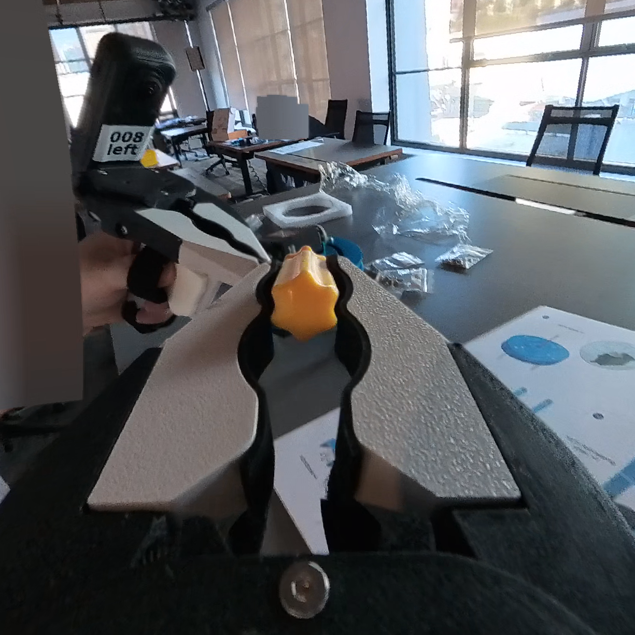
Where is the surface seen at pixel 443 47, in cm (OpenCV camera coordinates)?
(133.3, -288.9, 433.0)

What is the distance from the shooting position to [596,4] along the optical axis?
304.9 cm

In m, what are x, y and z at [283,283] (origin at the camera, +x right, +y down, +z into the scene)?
(-0.009, -0.009, 0.101)

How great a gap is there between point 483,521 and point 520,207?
24.84 inches

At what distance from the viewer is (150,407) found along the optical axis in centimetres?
8.0

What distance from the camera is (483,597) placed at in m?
0.05

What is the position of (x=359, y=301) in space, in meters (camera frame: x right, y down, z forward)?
(0.011, -0.005, 0.110)

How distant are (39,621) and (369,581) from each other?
0.04 meters

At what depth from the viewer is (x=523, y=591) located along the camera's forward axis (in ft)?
0.17

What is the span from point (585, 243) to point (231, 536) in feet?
1.56

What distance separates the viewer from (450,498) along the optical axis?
0.216 ft

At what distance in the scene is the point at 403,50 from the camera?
4799 mm

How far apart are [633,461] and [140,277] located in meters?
0.29

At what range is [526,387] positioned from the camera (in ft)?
0.95

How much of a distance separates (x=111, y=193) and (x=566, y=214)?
55.4 cm

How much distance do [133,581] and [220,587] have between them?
0.035 feet

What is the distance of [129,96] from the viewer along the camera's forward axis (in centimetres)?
24.6

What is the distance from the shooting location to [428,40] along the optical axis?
4.45 metres
